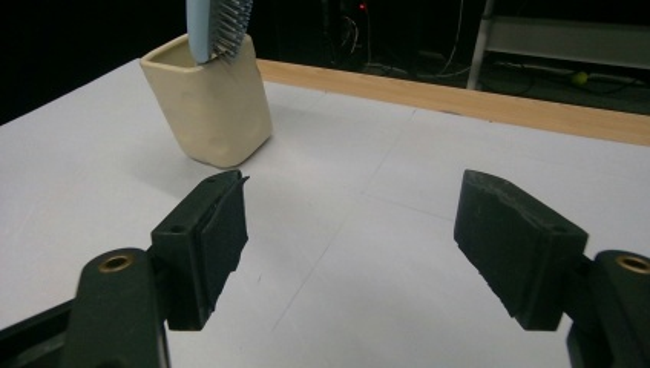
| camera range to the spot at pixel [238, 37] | 25.1 cm. |
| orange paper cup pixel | Not found. |
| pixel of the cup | [210, 105] |
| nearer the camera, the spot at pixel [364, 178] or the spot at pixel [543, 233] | The spot at pixel [543, 233]. |
